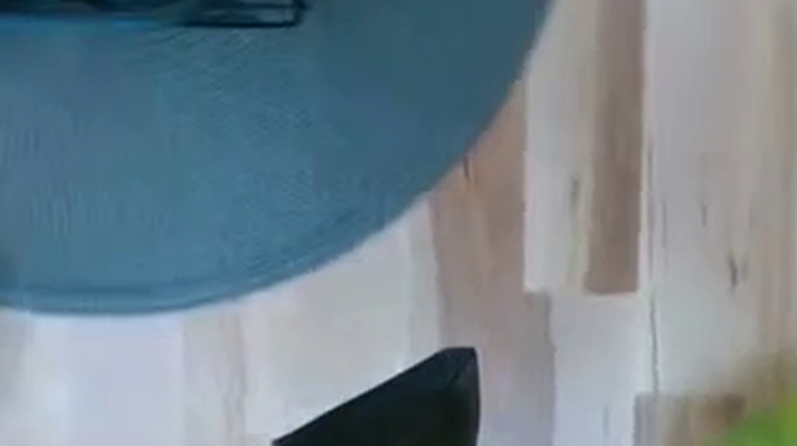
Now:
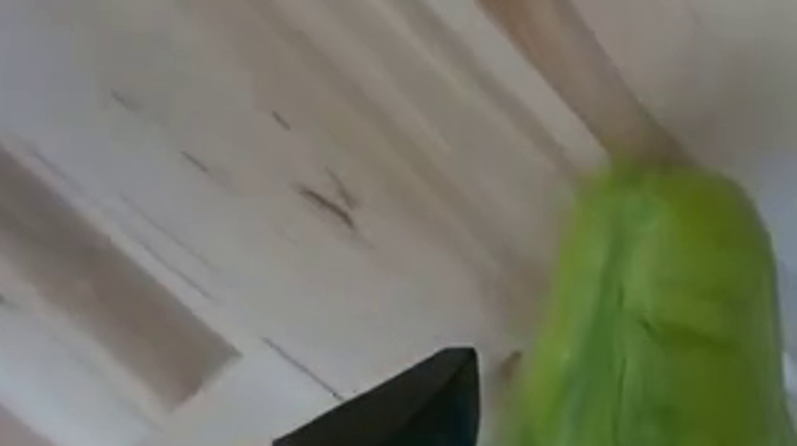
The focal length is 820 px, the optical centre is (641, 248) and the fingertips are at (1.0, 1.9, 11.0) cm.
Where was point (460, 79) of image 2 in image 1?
out of view
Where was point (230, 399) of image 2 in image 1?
[611, 310]
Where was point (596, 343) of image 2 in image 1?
out of view
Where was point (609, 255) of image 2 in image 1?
out of view
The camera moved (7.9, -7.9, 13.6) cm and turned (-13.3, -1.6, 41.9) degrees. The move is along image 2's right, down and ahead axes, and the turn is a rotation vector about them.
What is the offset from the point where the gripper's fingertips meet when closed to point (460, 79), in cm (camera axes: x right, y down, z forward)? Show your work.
Match in image 1: out of view, so can't triangulate
Depth by eye ≈ 16.6 cm
Right of the camera = (x - centre x) × depth / focal length = (460 - 641) × 16.6 / 820 = -3.7 cm
Down from the camera = (y - centre y) × depth / focal length = (79 - 248) × 16.6 / 820 = -3.4 cm
Offset = (right, down, depth) - fingertips = (-3.7, -3.4, 16.6) - (1.0, 1.9, 11.0) = (-4.7, -5.3, 5.6) cm
Between the fingers? no
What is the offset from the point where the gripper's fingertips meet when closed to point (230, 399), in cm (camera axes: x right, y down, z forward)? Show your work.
Match in image 1: (611, 310)
Lens distortion: small
With the camera's turn undone = (611, 310) rotated by (13.3, 1.6, -41.9) degrees = (614, 131)
Parallax in x = 614 - 230 = 384 px
Pixels from centre = 614 - 641 = -27 px
Depth = (focal length × move right - pixels from centre × move ahead) / parallax = (820 × 7.9 - (-27) × 13.6) / 384 = (6478 - (-367.2)) / 384 = 6845.2 / 384 = 17.8 cm
Right of the camera = (x - centre x) × depth / focal length = (230 - 641) × 17.8 / 820 = -8.9 cm
Down from the camera = (y - centre y) × depth / focal length = (399 - 248) × 17.8 / 820 = 3.3 cm
Offset = (right, down, depth) - fingertips = (-8.9, 3.3, 17.8) - (1.0, 1.9, 11.0) = (-9.9, 1.4, 6.8) cm
Between the fingers? no
